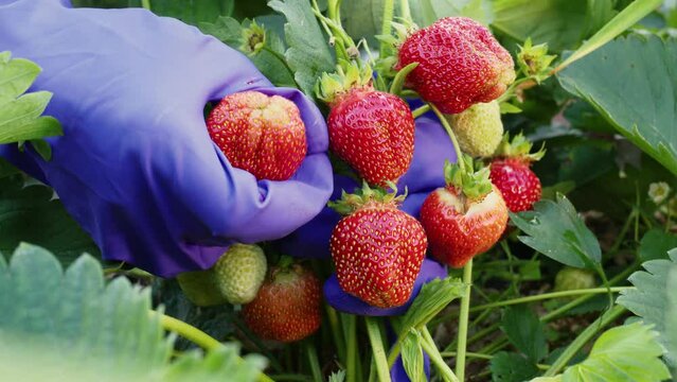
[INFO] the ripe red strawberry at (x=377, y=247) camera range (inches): 17.5
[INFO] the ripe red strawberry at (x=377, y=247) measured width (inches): 1.3
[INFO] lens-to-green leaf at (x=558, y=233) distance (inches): 20.2
